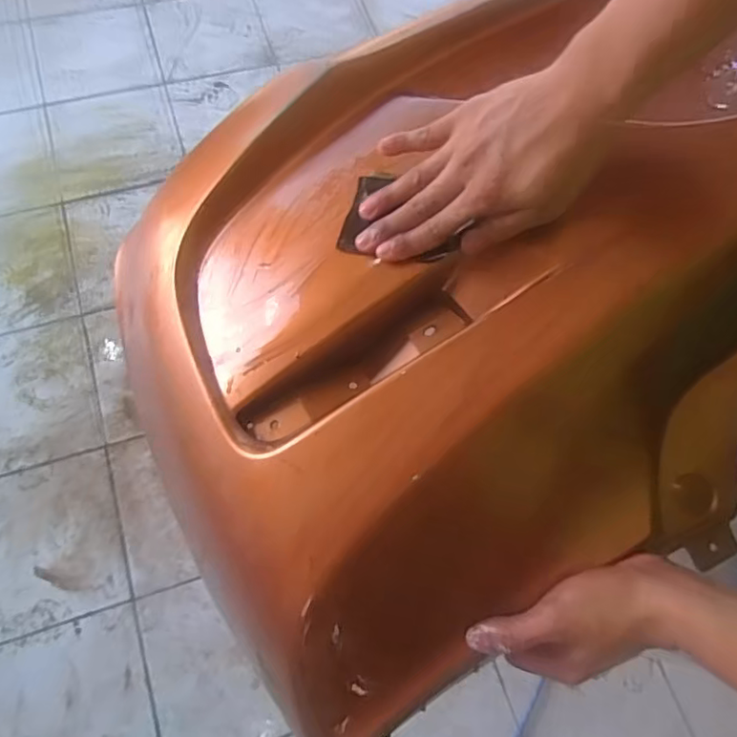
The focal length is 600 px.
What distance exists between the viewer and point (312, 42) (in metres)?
1.714

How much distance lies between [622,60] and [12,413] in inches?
52.83

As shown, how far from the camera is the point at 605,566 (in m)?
0.405

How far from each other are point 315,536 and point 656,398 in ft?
0.832

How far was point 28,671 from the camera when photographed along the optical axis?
110.7 centimetres

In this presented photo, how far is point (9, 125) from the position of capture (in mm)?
1549

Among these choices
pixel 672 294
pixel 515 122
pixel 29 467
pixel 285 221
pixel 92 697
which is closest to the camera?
pixel 515 122

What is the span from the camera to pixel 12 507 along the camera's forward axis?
121.4cm

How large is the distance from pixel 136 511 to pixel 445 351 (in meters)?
1.024

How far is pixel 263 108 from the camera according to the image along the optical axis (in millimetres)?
545

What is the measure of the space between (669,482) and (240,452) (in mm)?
314

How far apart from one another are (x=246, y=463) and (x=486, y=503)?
16.5 centimetres

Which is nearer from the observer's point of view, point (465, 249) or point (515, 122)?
point (515, 122)

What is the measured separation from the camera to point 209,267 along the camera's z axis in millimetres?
492

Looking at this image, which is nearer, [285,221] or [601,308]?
[601,308]

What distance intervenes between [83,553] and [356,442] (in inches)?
40.06

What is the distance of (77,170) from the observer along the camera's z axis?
1.490 metres

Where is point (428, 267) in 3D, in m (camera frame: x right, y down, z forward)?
(0.043, -0.072, 0.421)

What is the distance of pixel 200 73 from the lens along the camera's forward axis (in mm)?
1633

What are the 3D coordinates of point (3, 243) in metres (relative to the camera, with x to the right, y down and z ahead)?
(-0.879, -0.301, 1.415)

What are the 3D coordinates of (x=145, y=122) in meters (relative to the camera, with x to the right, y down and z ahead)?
(-0.596, -0.658, 1.565)

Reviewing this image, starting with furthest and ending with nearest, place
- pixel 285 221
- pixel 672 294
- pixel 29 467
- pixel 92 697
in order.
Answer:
pixel 29 467, pixel 92 697, pixel 285 221, pixel 672 294

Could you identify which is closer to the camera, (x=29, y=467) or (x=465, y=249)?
(x=465, y=249)
